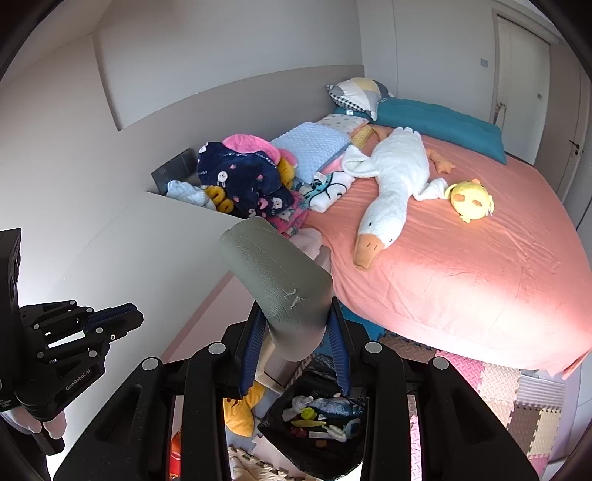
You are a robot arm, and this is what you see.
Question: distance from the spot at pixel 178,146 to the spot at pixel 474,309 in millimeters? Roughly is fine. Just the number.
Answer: 1134

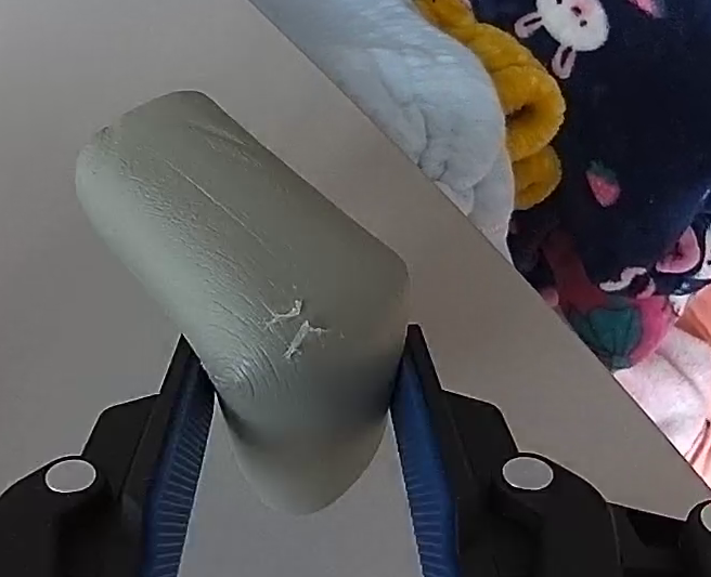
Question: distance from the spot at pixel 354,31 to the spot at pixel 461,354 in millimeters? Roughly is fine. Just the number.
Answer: 168

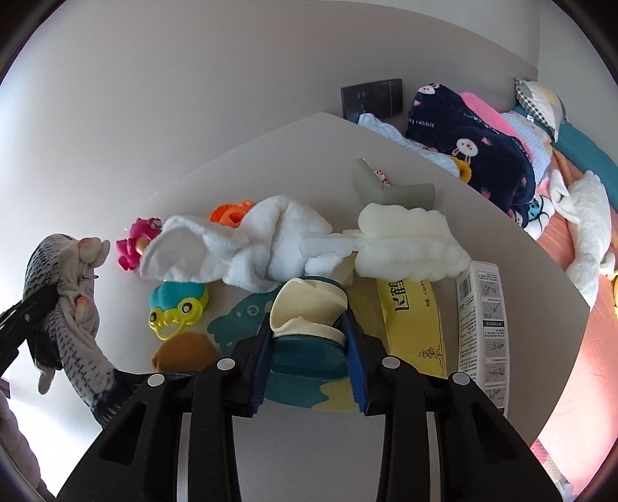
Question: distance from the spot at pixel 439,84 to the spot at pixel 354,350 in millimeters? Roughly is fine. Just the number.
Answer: 521

